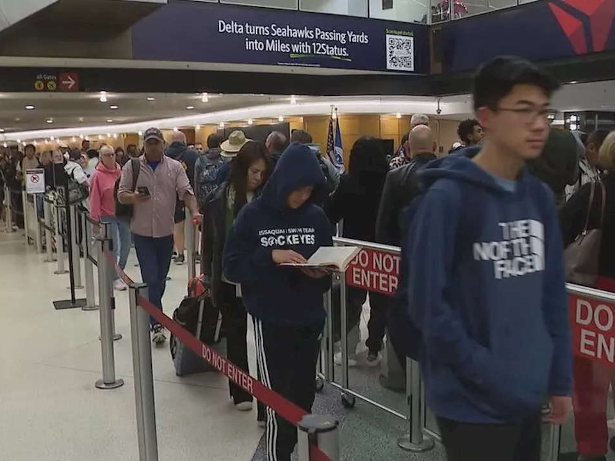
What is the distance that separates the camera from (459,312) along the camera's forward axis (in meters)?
1.67

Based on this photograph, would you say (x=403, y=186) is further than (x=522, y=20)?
No

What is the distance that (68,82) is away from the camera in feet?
42.8

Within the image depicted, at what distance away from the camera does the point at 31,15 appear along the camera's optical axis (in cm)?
800

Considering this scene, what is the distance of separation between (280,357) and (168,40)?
32.8 feet

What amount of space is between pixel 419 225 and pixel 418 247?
53 millimetres

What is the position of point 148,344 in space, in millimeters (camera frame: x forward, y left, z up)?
(3389, 759, -546)

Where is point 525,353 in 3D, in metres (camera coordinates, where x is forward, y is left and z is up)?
(1.67, -0.51, -0.29)

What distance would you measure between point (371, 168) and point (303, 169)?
6.62ft

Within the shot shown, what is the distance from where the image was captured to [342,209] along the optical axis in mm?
5013

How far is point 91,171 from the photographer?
10.8m

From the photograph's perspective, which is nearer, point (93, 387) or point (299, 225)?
point (299, 225)

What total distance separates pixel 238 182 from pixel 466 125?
4.79 ft

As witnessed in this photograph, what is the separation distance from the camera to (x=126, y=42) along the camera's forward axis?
1162cm

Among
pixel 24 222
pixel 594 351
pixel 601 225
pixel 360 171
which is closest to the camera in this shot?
pixel 594 351

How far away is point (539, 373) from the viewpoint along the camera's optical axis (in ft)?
5.55

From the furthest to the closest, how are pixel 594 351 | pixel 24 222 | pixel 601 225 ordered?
pixel 24 222 → pixel 601 225 → pixel 594 351

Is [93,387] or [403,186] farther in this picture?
[93,387]

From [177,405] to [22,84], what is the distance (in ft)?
33.8

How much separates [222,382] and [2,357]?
2.01 m

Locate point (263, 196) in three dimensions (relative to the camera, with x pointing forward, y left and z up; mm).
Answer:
(2975, 184, 144)

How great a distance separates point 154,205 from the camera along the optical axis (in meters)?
5.59

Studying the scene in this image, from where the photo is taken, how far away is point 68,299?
25.3 feet
